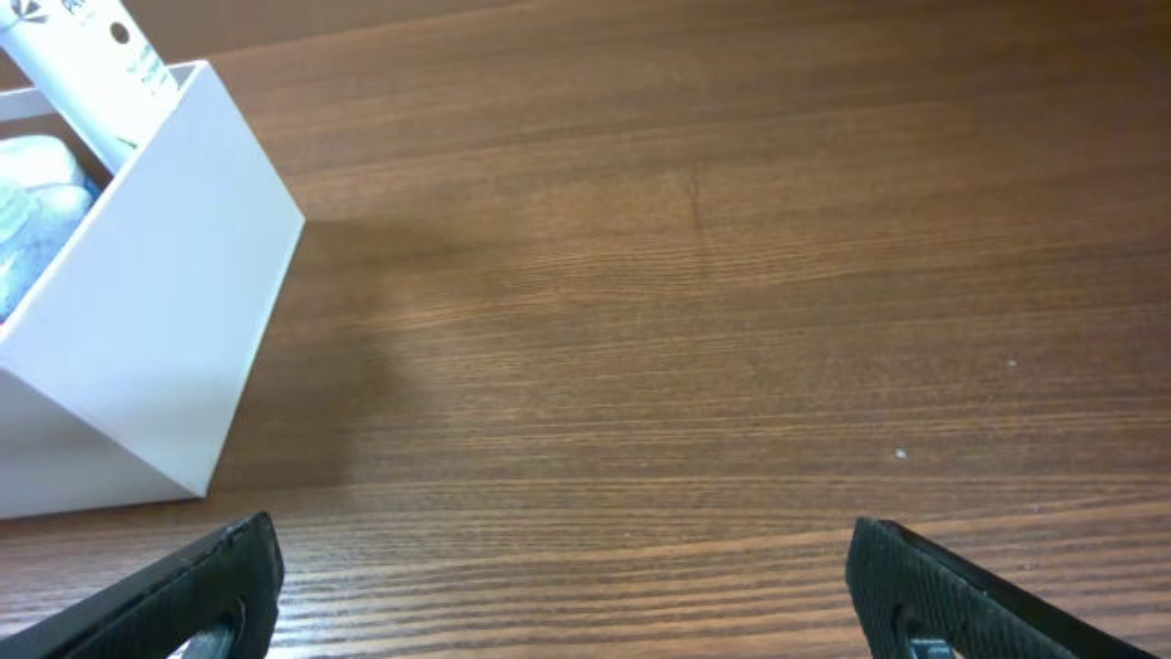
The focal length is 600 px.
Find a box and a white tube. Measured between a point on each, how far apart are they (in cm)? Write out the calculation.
Box: at (132, 330), depth ≈ 22.5 cm
White tube: at (75, 43), depth ≈ 23.2 cm
Difference across the image ≈ 11.6 cm
Depth difference = 23.2 − 22.5 = 0.7 cm
Straight-line distance = √(difference across the image² + depth difference²) = √(11.6² + 0.7²) = 11.6 cm
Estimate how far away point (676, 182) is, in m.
0.346
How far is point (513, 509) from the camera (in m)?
0.230
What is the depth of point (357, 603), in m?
0.215
